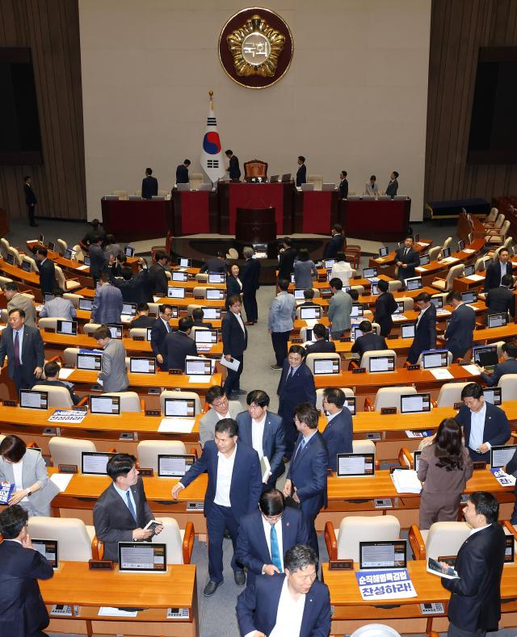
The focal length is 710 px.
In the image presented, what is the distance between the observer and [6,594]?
3.85 metres

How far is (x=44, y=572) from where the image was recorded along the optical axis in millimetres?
3971

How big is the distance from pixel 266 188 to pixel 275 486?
10.9m

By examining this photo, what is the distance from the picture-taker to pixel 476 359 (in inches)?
322

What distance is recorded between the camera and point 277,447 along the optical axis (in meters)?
5.44

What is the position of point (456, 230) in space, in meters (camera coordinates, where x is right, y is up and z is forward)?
(5.23, 2.32, 18.62)

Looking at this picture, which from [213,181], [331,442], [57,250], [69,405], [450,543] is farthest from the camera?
[213,181]

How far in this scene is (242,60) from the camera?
1806 centimetres

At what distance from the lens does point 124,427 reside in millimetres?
6574

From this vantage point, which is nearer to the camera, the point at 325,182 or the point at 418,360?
the point at 418,360

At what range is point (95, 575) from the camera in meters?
4.53

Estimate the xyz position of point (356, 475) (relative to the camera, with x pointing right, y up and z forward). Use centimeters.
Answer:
(80, -128, 579)

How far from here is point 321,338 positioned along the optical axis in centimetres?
788

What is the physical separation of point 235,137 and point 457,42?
20.8ft

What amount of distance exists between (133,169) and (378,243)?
679 cm

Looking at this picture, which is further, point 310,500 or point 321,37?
point 321,37

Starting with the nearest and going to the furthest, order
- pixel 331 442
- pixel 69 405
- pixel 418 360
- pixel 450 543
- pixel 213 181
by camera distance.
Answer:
1. pixel 450 543
2. pixel 331 442
3. pixel 69 405
4. pixel 418 360
5. pixel 213 181

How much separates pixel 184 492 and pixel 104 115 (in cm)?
1489

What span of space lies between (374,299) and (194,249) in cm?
602

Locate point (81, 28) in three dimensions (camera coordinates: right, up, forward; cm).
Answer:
(-446, 733, 1786)

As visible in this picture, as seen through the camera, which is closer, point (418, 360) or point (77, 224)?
point (418, 360)

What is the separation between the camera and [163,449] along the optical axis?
230 inches

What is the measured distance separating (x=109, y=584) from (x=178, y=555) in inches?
20.9
